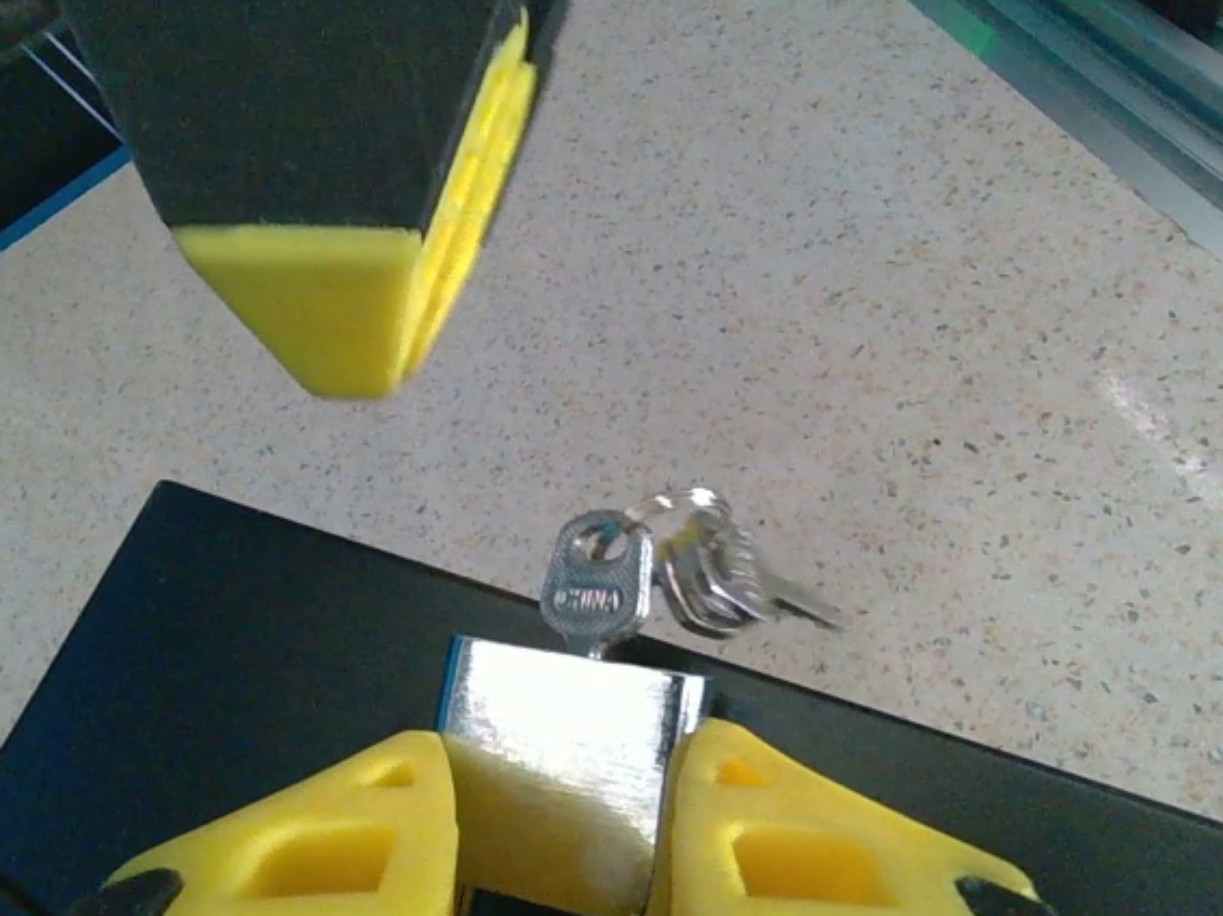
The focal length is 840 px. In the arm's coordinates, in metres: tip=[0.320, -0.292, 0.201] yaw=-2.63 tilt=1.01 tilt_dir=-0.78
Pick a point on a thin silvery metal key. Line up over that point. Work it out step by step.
Thin silvery metal key: pixel (597, 590)
Where the gripper would land: (562, 789)
Error right in the picture: about 0.006 m
Error up in the picture: about 0.022 m
Picture right, in the arm's axes = (cos(yaw), sin(yaw)) = (cos(-2.63), sin(-2.63)) = (-0.872, -0.490)
Picture up, in the arm's axes = (-sin(yaw), cos(yaw)) = (0.490, -0.872)
Move = error right * picture right + error up * picture up = 0.006 * (-0.872, -0.490) + 0.022 * (0.490, -0.872) = (0.006, -0.022) m
New position = tip + move = (0.320, -0.292) + (0.006, -0.022) = (0.326, -0.314) m
Length of the move = sqrt(0.006^2 + (-0.022)^2) = 0.023 m
Lined up before the move (within 0.02 m)? 0.023 >= 0.02, so no
